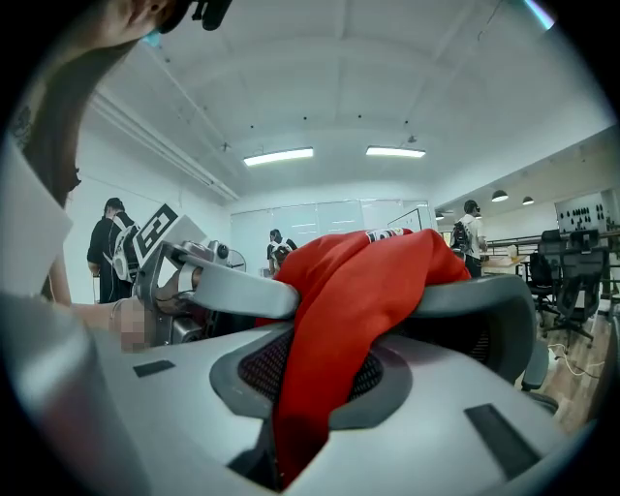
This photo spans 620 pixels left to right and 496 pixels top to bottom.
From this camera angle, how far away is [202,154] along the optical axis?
241.9cm

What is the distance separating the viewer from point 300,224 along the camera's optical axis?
3456mm

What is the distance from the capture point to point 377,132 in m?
2.48

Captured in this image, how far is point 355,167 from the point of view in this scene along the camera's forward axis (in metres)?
3.48

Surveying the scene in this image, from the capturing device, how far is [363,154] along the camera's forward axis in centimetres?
323.5

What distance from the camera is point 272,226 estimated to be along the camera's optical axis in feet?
11.37

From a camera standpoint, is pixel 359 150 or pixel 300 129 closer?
pixel 300 129

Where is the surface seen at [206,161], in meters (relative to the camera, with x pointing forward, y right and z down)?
(2.570, -2.364, -1.948)

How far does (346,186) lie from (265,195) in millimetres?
2042

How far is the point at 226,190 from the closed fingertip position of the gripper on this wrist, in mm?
3598

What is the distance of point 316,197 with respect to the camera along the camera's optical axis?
11.404ft

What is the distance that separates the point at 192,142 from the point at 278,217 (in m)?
2.54

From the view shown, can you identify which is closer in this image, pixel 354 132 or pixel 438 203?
pixel 354 132

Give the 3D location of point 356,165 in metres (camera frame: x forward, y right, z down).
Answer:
(3.445, 1.164, -2.176)

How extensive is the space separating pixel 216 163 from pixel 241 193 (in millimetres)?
988

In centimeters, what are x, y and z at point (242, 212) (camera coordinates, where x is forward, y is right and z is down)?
(348.4, -178.7, -91.2)

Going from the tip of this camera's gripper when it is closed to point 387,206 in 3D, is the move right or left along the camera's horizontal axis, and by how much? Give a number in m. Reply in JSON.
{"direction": "right", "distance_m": 1.942}

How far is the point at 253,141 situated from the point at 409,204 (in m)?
4.10

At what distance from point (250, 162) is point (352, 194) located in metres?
2.42

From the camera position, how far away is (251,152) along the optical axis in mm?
2879

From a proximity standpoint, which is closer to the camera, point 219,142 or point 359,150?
point 219,142

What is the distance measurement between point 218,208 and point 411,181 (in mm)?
5237

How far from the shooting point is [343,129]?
2.45 m

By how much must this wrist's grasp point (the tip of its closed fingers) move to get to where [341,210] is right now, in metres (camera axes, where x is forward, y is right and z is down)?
(3.348, 0.711, -0.965)
